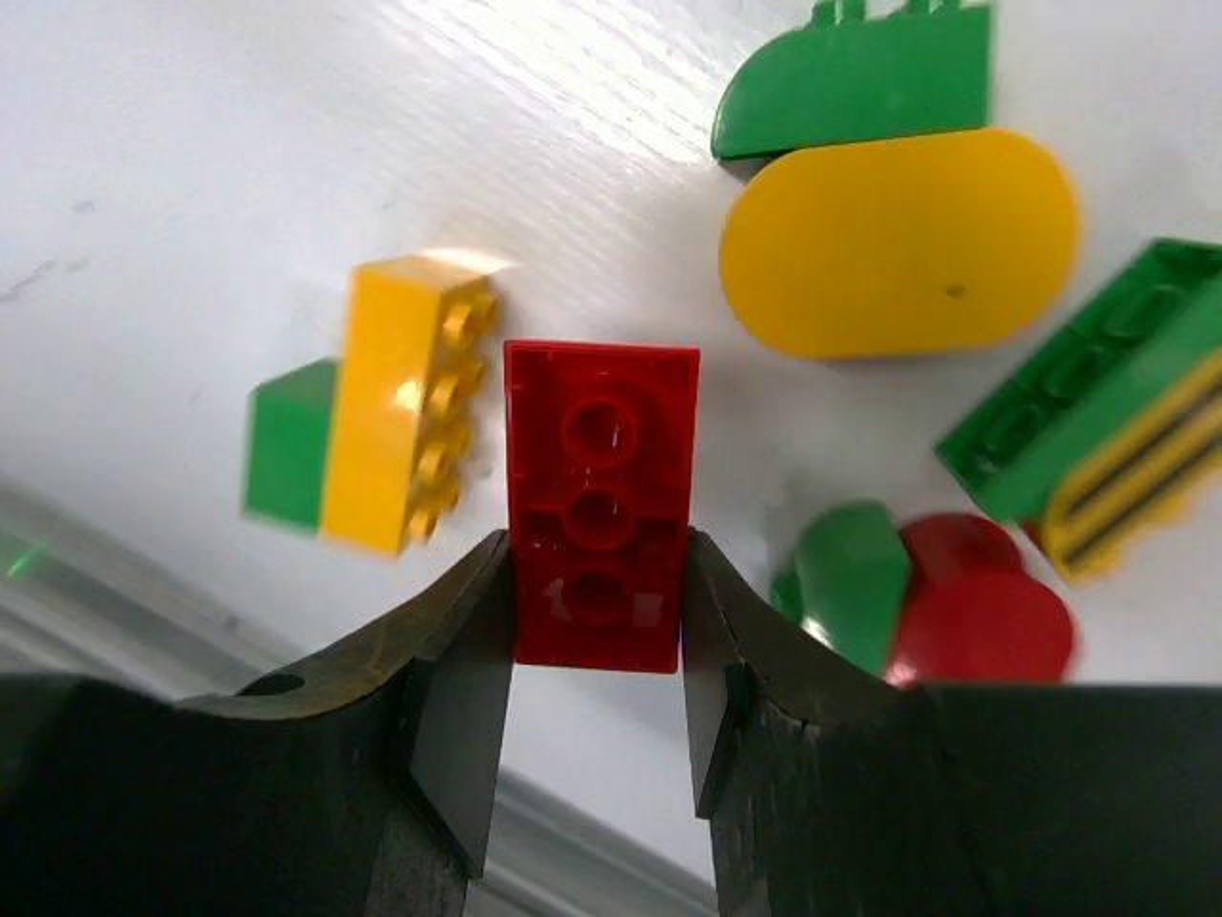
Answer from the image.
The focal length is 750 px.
[request] Can you estimate how long the green brick @ x=291, y=405 is?
A. 6 cm B. 3 cm C. 11 cm
[reply] B
[request] What's the depth of the red lego @ x=600, y=411 in this frame?
A. 3 cm B. 26 cm C. 6 cm D. 13 cm
[reply] D
[request] Hey, how wide's the green brick @ x=291, y=405?
A. 14 cm B. 2 cm C. 7 cm D. 4 cm
[reply] B
[request] To pick up the red lego @ x=600, y=411, how wide is it across, in centimetres? No need to be exact.
[reply] 3 cm.
[request] Tell me the distance from the camera to the green brick @ x=291, y=405.
A. 162 cm B. 75 cm C. 16 cm D. 35 cm
[reply] C
[request] Next: overall length of the red lego @ x=600, y=411.
A. 11 cm B. 3 cm C. 6 cm D. 2 cm
[reply] C
